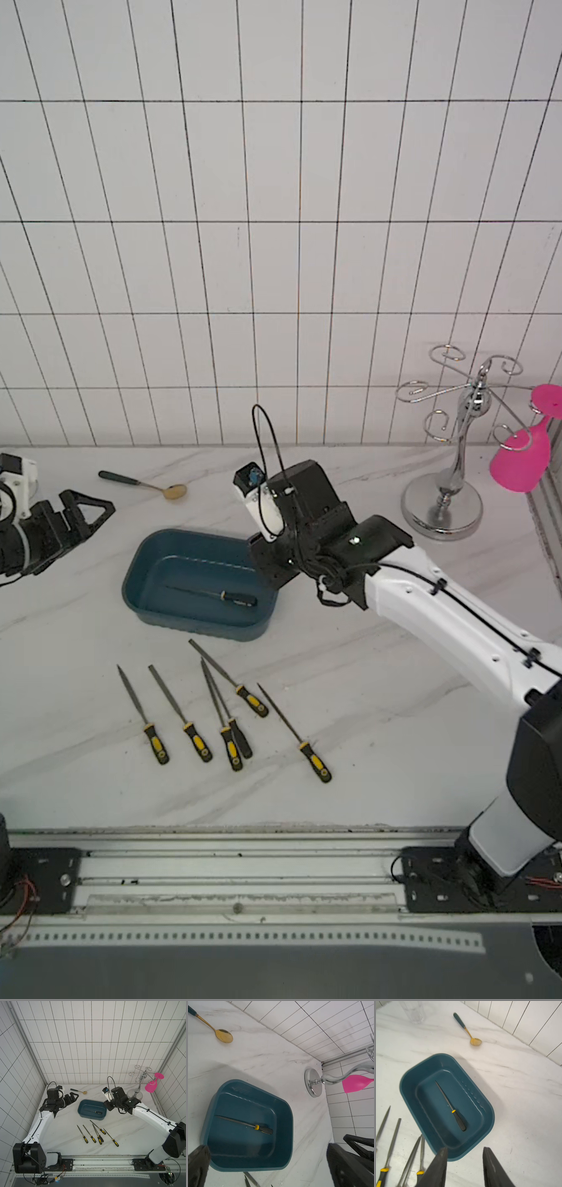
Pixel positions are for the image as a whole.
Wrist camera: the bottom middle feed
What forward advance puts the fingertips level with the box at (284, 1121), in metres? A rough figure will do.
0.23 m
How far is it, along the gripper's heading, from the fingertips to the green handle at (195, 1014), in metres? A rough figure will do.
0.28 m
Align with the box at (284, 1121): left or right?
Right
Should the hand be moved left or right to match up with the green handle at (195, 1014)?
Left
